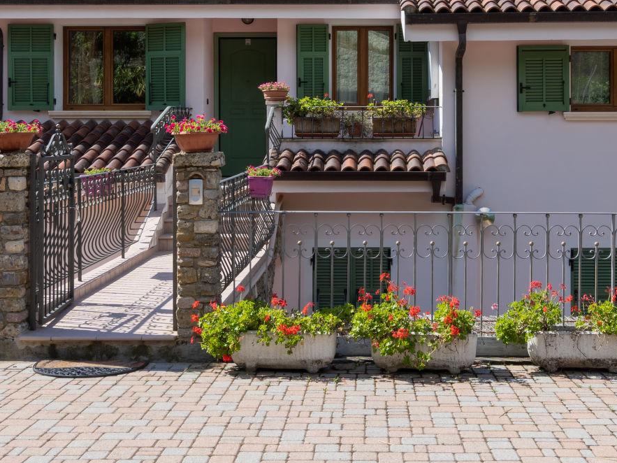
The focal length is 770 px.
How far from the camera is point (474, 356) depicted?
809cm

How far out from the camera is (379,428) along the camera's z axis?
21.5ft

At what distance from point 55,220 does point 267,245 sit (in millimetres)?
3136

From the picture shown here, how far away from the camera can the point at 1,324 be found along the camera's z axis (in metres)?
8.86

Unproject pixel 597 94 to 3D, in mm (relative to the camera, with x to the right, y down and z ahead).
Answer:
(5164, -2432, 13130)

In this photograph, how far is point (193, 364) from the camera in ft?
28.2

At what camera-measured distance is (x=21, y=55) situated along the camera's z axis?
15.7m

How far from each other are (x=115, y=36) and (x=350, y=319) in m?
9.81

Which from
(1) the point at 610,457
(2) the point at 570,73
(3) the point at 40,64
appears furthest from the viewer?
(3) the point at 40,64

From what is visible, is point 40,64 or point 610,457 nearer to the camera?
point 610,457

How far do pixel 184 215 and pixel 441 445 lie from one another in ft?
12.7

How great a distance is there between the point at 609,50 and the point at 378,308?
7.84 metres

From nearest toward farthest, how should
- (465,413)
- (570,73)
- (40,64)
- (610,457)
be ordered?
(610,457) < (465,413) < (570,73) < (40,64)

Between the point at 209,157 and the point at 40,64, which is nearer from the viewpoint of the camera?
the point at 209,157

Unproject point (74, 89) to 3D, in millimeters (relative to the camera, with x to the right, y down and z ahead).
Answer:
(-4769, -2960, 16000)

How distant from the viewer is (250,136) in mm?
16015

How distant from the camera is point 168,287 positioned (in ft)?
35.7

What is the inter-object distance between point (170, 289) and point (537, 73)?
7196 millimetres

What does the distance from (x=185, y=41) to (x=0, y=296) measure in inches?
319

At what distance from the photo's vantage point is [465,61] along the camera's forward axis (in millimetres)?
13130

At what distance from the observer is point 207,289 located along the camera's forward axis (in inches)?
340

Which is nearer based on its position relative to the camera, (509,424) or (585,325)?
(509,424)

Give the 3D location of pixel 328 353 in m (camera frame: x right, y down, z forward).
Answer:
(0.22, 1.23, 8.14)
